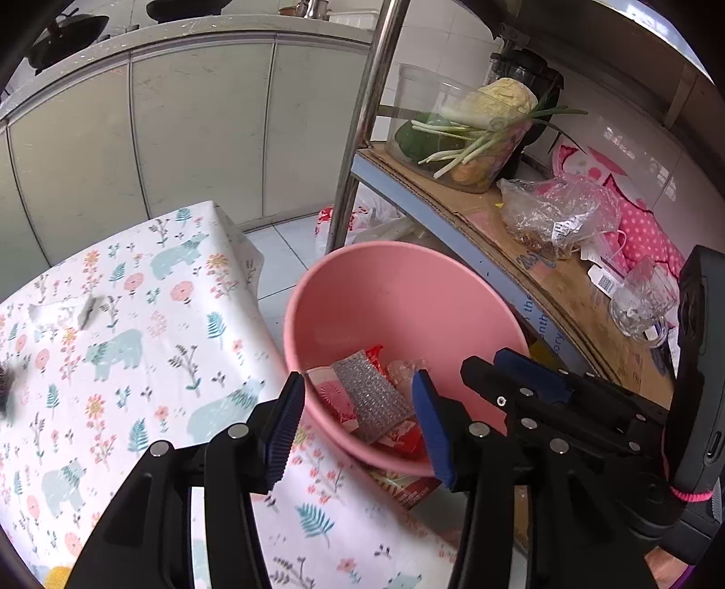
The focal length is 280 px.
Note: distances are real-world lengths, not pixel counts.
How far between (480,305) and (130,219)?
903 millimetres

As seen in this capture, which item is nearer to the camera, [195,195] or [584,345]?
[584,345]

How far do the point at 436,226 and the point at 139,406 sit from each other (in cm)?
37.4

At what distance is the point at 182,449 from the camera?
69 millimetres

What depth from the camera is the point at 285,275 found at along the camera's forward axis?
896mm

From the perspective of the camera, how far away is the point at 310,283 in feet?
0.757

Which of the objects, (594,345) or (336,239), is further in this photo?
(336,239)

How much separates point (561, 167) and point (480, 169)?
0.240 meters

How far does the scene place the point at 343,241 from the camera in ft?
1.861

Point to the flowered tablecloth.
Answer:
[113,317]

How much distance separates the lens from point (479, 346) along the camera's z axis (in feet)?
0.978

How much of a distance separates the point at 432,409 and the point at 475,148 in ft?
1.161

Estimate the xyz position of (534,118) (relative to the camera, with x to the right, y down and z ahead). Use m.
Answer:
(0.249, -0.271, 0.275)

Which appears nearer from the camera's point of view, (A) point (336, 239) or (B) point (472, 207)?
(B) point (472, 207)

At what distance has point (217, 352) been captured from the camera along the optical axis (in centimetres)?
18.4

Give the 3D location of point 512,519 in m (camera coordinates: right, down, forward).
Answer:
(0.033, 0.046, 0.041)

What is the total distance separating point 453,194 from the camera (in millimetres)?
354

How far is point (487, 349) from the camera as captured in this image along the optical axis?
28.5 cm
